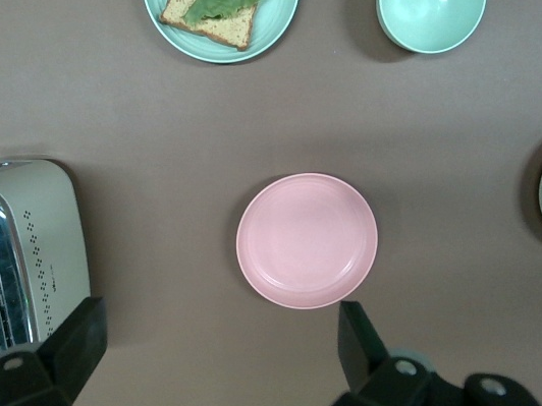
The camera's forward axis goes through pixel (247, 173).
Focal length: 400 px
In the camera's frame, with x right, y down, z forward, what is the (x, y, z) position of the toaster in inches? (-9.3, 2.9, 14.9)
